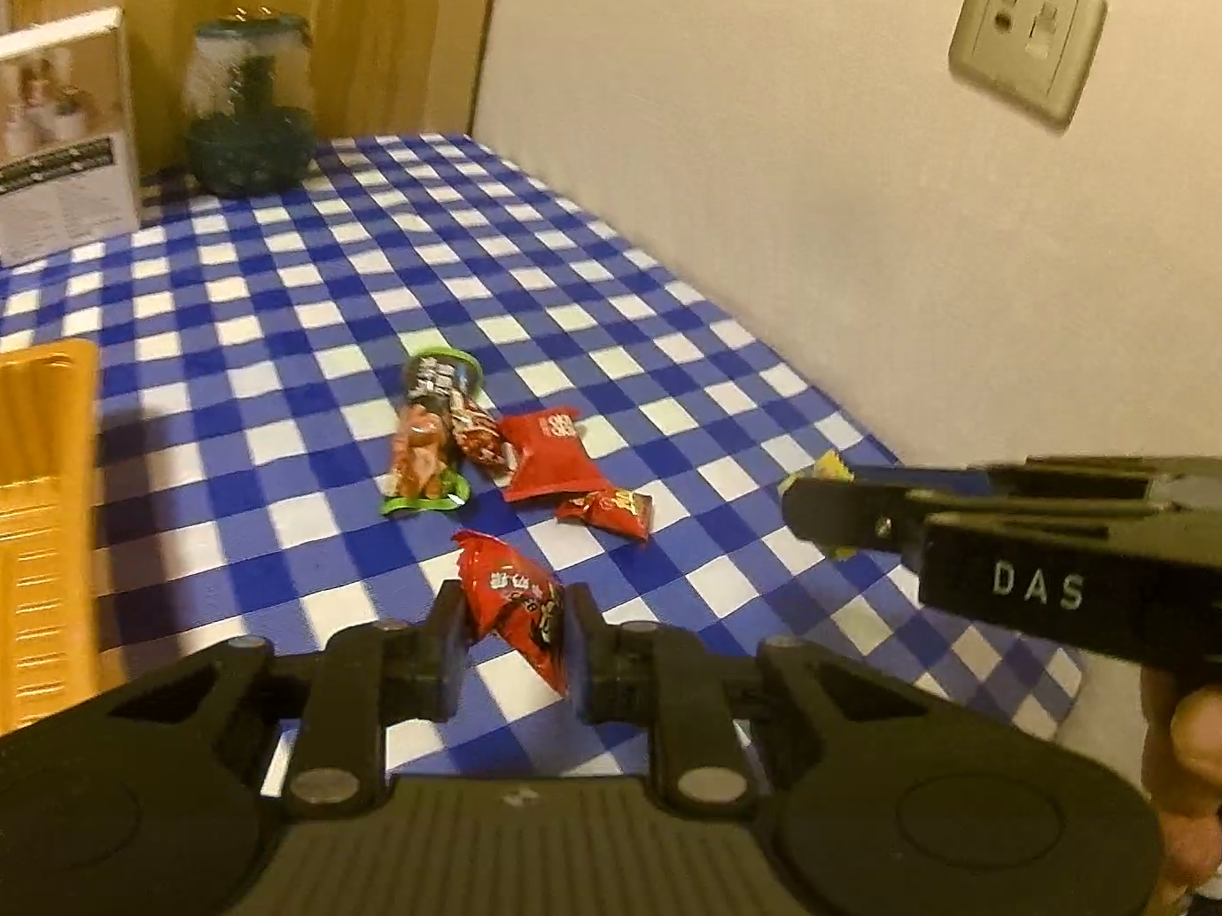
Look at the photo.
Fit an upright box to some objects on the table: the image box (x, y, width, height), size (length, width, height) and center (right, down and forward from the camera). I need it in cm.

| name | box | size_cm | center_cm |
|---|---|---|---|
| green snack packet | [381, 347, 101, 168] | [10.6, 4.0, 2.6] | [-9.0, -1.7, 33.2] |

